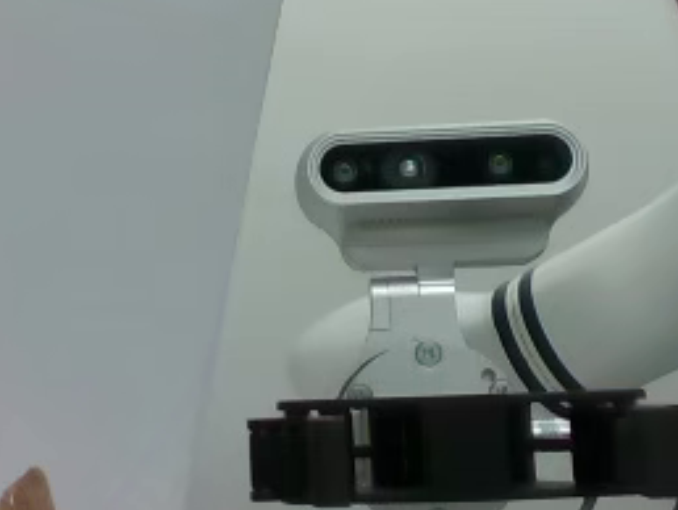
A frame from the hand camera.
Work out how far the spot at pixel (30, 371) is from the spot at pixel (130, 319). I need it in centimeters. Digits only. 6.0
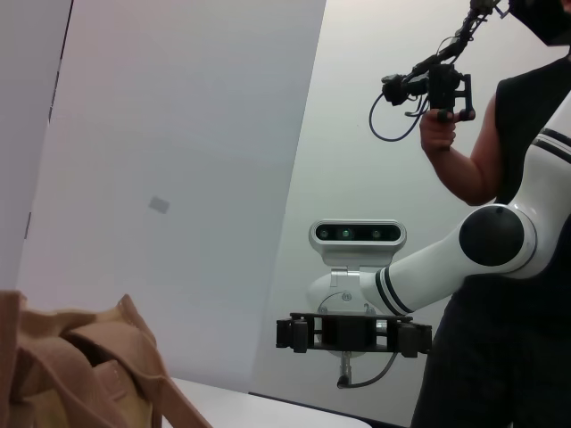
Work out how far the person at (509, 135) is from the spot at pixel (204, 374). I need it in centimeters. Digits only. 66.4
